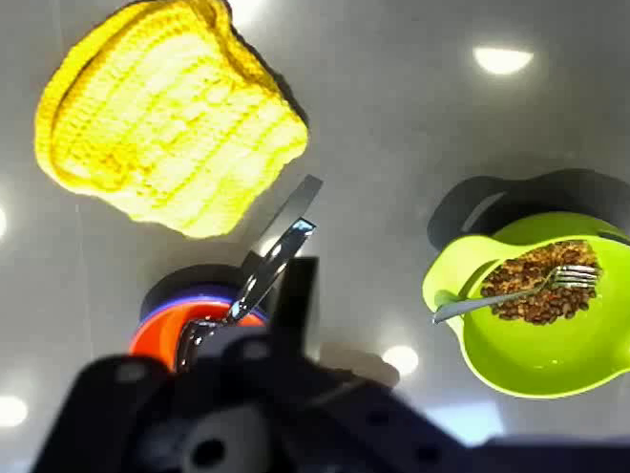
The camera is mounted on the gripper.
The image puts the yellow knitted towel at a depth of 540 mm.
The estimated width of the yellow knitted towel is 177 mm.
